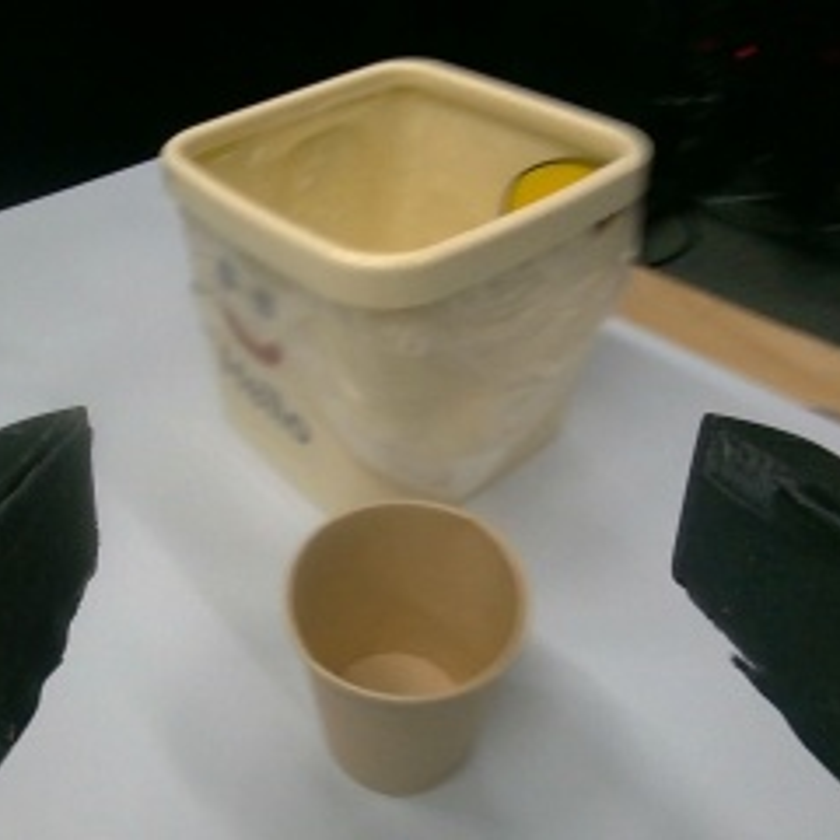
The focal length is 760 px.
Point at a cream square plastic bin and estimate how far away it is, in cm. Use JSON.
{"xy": [407, 288], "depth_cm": 24.9}
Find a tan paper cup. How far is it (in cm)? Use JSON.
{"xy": [407, 596], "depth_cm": 28.0}
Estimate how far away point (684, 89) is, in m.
1.624
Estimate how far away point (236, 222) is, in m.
0.286
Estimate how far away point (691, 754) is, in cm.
27.0
